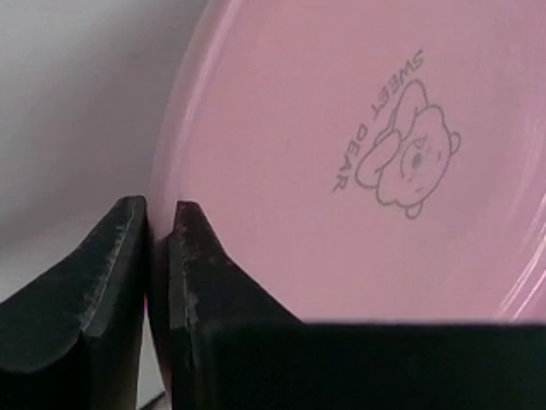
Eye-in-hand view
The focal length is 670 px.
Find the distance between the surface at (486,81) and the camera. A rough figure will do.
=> Approximately 21cm.
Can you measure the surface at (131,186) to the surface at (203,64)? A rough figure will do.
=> Approximately 12cm.
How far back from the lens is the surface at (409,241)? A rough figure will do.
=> Approximately 21cm.
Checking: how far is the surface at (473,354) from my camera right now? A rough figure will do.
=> Approximately 4cm.
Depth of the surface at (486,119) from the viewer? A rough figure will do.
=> Approximately 21cm.
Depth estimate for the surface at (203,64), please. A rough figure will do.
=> Approximately 12cm.
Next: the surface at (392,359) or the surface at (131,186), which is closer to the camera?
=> The surface at (392,359).
